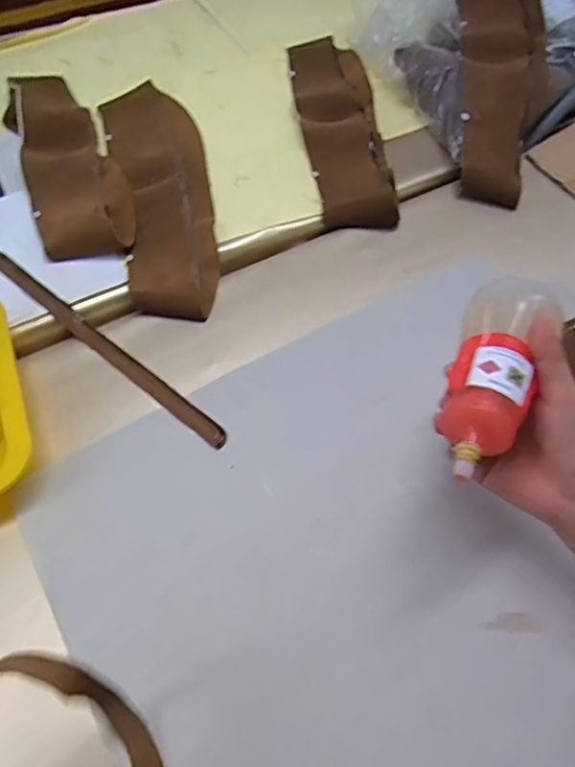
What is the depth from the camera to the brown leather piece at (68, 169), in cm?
63.3
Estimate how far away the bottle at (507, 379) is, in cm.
36.9
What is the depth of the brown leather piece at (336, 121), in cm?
67.8
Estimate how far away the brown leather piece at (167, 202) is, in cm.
62.4
